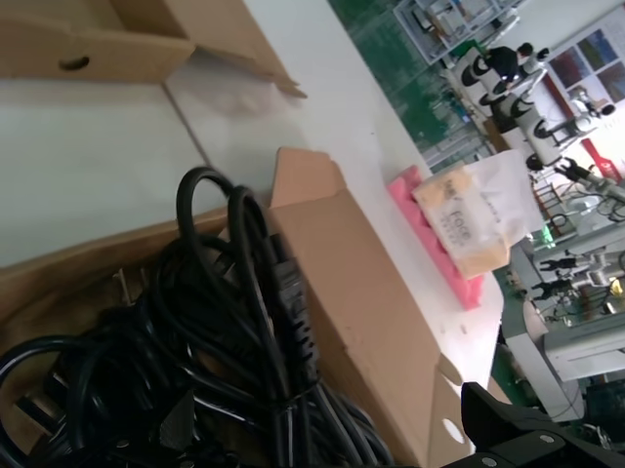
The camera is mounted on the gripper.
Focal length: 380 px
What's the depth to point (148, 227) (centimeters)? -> 19.5 centimeters
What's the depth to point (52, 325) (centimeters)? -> 19.3 centimeters
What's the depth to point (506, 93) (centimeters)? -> 168.6 centimeters
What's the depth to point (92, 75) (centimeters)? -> 27.4 centimeters
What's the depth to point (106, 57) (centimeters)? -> 26.0 centimeters
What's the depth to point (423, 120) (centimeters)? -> 397.1 centimeters
